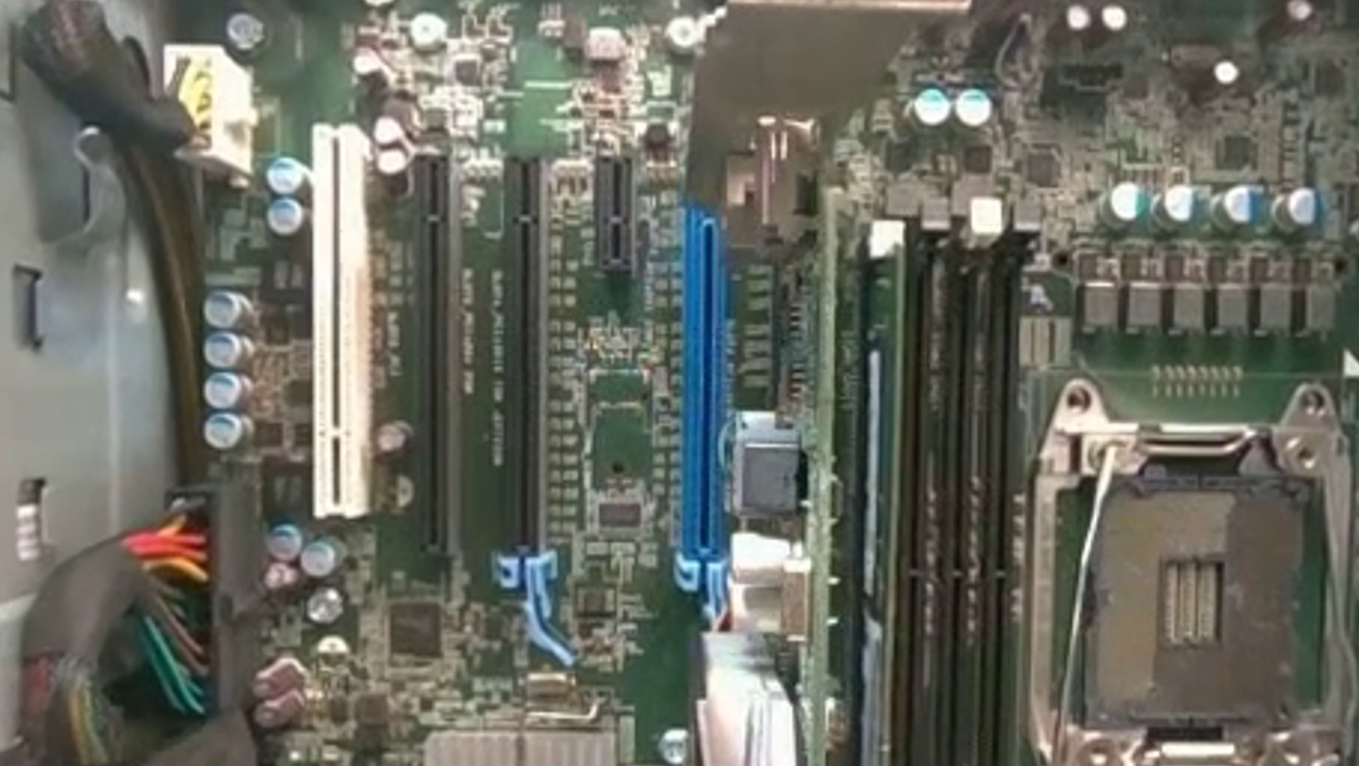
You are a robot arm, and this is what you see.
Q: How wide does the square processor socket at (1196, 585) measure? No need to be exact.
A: 5cm
